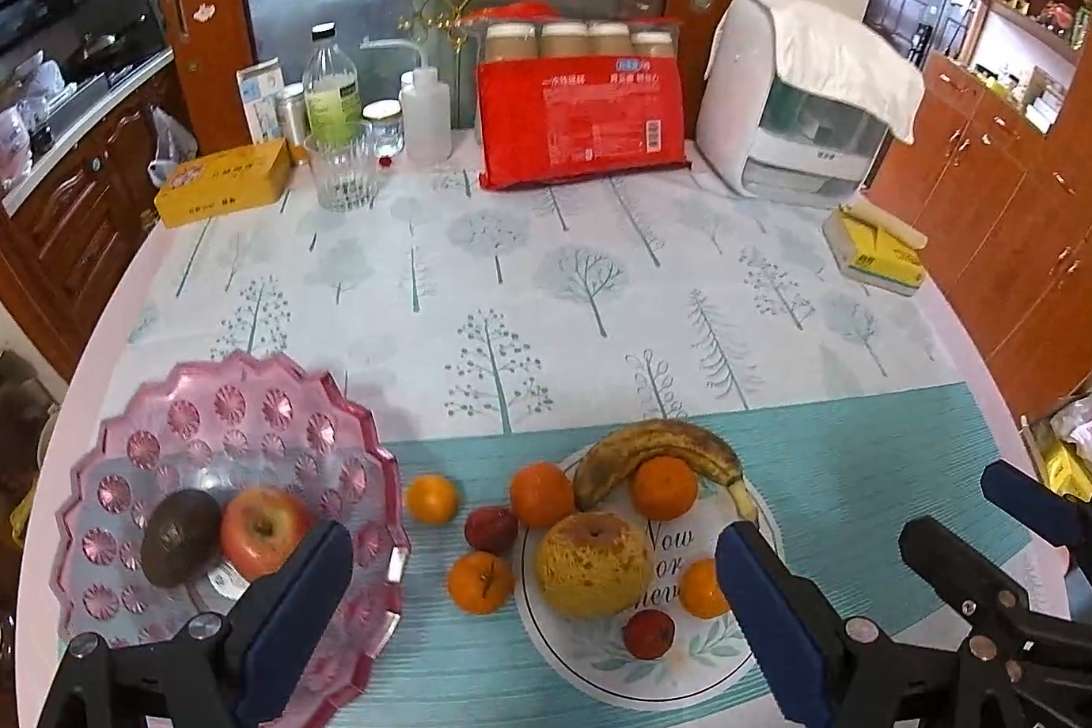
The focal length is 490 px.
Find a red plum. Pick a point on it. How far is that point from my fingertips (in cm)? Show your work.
Where the fingertips would meet: at (527, 521), depth ≈ 13.1 cm
Red plum: at (492, 529), depth ≈ 30.3 cm
Forward = object depth − fingertip depth = 30.3 − 13.1 = 17.2 cm
Right of the fingertips ≈ -2.3 cm
Down from the fingertips ≈ 5.2 cm
Distance = √(forward² + right² + down²) = √(17.2² + (-2.3)² + 5.2²) = 18.1 cm
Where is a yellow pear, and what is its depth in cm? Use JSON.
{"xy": [593, 566], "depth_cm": 26.0}
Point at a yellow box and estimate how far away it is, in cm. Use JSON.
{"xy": [226, 182], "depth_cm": 48.6}
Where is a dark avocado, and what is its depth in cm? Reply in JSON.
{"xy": [180, 548], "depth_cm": 24.6}
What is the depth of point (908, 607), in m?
0.293
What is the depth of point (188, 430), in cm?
30.6
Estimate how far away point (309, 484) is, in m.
0.310
